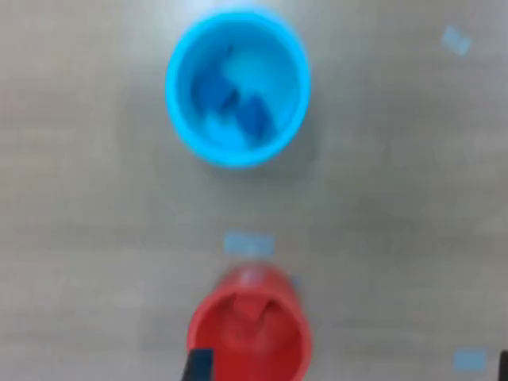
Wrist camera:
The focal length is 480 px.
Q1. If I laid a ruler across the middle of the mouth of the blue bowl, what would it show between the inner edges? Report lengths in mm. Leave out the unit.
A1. 91

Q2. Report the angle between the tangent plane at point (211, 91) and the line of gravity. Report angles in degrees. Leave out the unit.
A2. 79

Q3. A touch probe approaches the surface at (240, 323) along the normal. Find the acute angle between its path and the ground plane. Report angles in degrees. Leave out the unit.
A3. 83

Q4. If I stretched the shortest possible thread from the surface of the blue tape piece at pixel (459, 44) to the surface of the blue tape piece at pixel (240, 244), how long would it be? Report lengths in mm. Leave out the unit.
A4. 208

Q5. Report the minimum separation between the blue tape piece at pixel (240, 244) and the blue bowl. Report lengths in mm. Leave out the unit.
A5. 73

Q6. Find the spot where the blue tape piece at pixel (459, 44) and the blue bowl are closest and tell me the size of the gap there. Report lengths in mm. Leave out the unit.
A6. 113

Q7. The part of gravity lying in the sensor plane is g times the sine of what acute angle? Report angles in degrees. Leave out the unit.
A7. 12

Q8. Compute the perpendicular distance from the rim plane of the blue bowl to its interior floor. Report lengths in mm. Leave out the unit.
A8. 72

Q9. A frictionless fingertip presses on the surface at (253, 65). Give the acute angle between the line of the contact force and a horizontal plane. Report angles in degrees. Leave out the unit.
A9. 84

